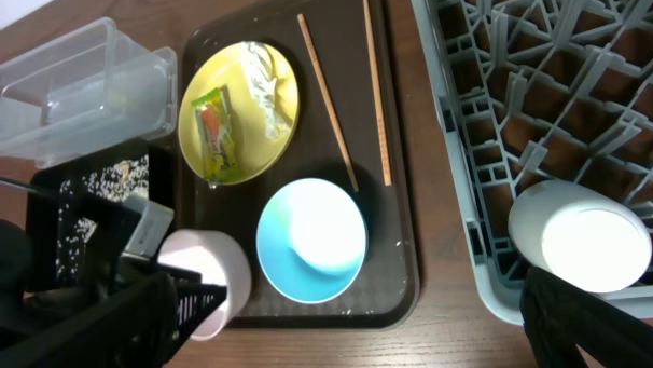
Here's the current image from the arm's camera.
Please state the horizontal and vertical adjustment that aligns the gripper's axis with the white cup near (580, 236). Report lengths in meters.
To center the white cup near (580, 236) on the tool axis, the gripper moves 0.142 meters right and 0.050 meters down.
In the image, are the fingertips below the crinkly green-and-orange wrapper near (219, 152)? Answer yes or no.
Yes.
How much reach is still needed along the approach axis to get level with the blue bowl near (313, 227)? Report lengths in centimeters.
Around 25.1 centimeters forward.
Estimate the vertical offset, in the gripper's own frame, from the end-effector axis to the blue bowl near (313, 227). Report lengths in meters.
In the gripper frame, the vertical correction needed to align with the blue bowl near (313, 227) is 0.142 meters down.
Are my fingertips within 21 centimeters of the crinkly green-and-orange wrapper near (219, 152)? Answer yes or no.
no
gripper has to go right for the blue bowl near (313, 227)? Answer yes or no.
no
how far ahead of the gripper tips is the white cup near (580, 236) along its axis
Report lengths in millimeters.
I'd say 101 millimeters.
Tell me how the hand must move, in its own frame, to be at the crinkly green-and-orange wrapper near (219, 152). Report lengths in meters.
It's 0.157 meters left, 0.090 meters down and 0.338 meters forward.
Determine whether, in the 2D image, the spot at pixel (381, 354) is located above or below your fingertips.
The spot at pixel (381, 354) appears below the fingertips in the 2D image.
